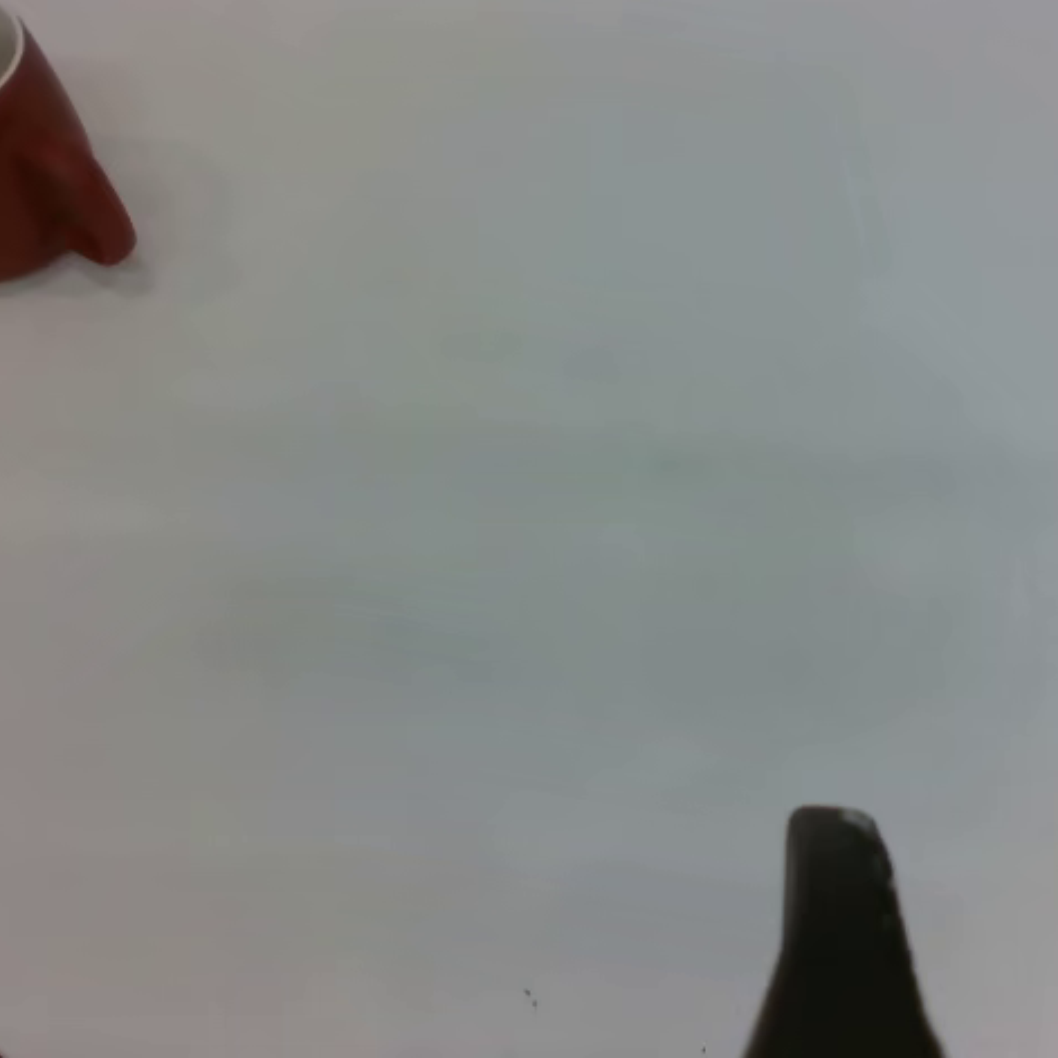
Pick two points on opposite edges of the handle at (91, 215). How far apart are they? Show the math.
True size ≈ 5.5 cm
Opposite edges: (52, 140), (115, 261)
Size in the image = √((115 - 52)² + (261 - 140)²) = 136 px
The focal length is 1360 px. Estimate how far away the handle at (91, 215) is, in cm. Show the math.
Depth = focal length · true size / size in the image = 1360 · 5.5 / 136 = 55.0 cm
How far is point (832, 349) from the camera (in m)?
0.574
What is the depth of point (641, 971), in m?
0.447
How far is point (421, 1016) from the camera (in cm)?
43.8
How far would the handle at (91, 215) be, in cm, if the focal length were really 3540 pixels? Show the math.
Depth = focal length · true size / size in the image = 3540 · 5.5 / 136 = 143.2 cm
